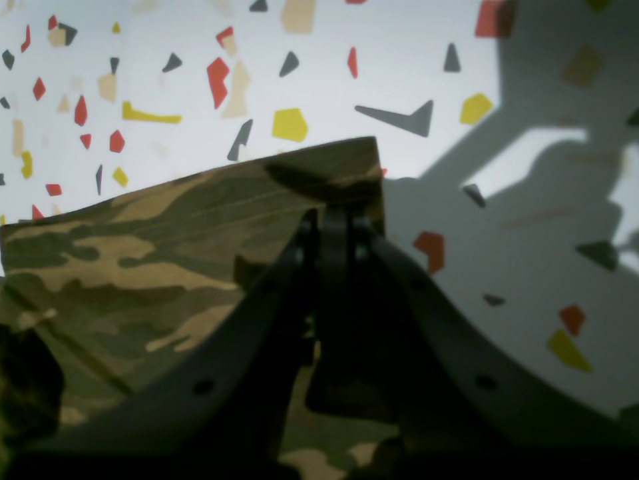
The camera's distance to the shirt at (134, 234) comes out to 15.3 cm.
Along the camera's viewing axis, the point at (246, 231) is 13.3 cm out.
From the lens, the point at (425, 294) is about 7.6 cm away.
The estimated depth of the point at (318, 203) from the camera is 12.0 cm.
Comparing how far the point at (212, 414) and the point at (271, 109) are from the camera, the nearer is the point at (212, 414).
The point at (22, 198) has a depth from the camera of 18.3 cm.
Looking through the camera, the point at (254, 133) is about 12.5 cm away.
